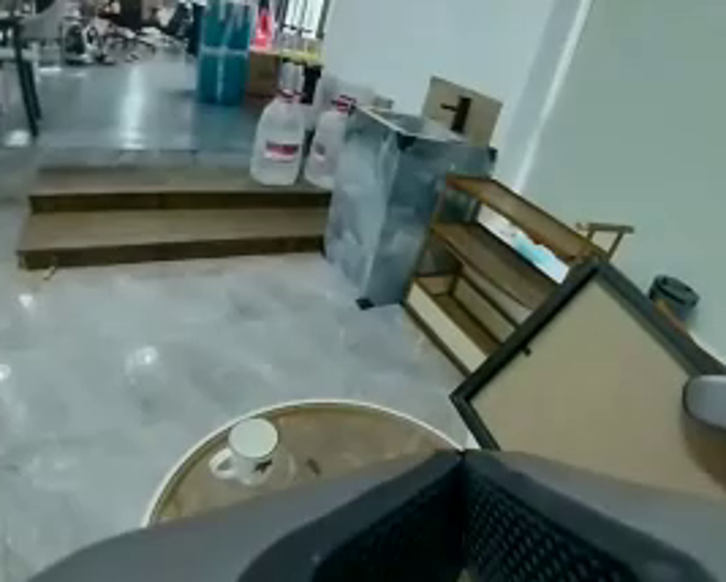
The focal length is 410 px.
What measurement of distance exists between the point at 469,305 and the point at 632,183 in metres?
0.931

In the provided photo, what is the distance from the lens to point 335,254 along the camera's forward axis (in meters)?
2.059

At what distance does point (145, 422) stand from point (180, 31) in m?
7.614

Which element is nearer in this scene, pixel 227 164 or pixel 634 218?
pixel 634 218

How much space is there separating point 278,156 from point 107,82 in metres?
2.398

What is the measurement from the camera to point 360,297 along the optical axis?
1871mm

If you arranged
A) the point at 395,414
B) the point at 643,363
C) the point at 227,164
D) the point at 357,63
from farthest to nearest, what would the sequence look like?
the point at 357,63 > the point at 227,164 > the point at 395,414 > the point at 643,363

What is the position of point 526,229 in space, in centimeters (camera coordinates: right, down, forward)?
(54.3, -20.3, 128.9)

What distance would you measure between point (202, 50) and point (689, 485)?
3985mm

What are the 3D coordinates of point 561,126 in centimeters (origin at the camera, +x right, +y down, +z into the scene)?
(89.1, -75.6, 163.4)

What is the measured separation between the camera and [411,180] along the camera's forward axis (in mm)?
1578

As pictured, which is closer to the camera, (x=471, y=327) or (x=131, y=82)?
(x=471, y=327)

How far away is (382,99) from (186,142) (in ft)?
4.096

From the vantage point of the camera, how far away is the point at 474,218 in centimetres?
184.8

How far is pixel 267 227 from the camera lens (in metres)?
2.131

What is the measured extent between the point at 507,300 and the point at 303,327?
895mm

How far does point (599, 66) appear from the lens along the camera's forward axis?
140.3 cm

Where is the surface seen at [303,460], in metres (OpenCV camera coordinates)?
(-0.120, 0.324, 0.778)

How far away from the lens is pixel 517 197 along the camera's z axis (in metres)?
1.571

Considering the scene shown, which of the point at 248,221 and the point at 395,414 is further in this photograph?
the point at 248,221

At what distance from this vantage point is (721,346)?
1139 mm

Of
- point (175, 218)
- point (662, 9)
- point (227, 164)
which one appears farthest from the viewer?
point (227, 164)

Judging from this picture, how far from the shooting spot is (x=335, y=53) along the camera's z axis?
10.121 ft
